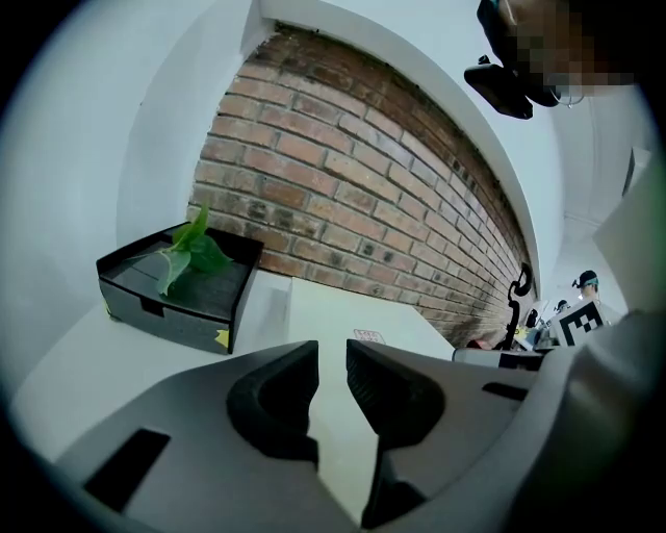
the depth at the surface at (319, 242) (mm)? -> 435 mm.
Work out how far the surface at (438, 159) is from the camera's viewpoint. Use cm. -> 42.3 cm.
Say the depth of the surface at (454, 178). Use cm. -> 46.3 cm.
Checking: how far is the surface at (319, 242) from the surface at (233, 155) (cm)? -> 31.9 cm.
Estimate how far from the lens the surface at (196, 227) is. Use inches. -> 6.6 in.
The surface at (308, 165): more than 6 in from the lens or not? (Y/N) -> Y.
